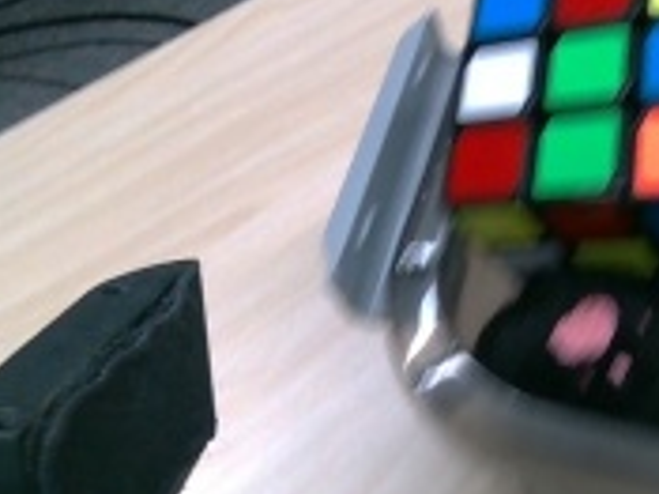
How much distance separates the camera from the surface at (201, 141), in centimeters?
About 37.5 centimeters from the camera.
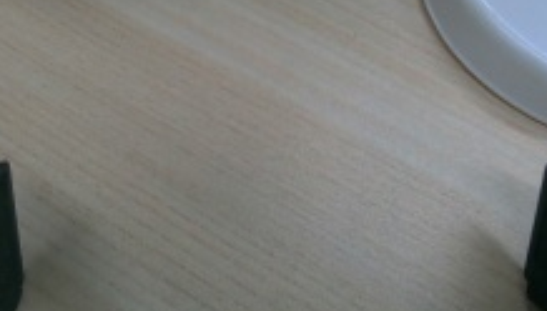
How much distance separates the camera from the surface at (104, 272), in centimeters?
About 9.6 centimeters from the camera.
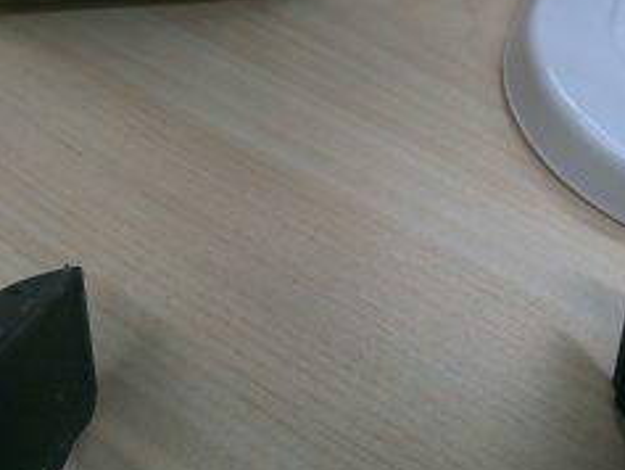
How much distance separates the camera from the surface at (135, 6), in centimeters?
About 14.3 centimeters from the camera.
